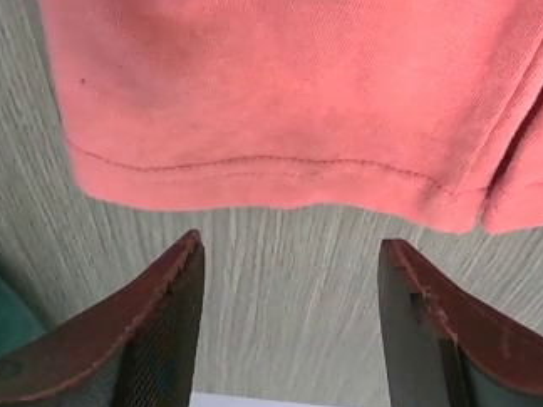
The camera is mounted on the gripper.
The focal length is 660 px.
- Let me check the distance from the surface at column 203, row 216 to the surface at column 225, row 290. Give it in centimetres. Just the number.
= 5.9
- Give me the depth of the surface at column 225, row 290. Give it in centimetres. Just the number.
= 28.8
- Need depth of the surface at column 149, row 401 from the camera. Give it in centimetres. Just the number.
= 9.2
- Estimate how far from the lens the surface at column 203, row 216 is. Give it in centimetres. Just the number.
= 23.9
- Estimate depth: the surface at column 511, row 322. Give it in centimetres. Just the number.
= 9.4
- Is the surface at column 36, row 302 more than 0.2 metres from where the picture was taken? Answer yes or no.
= yes
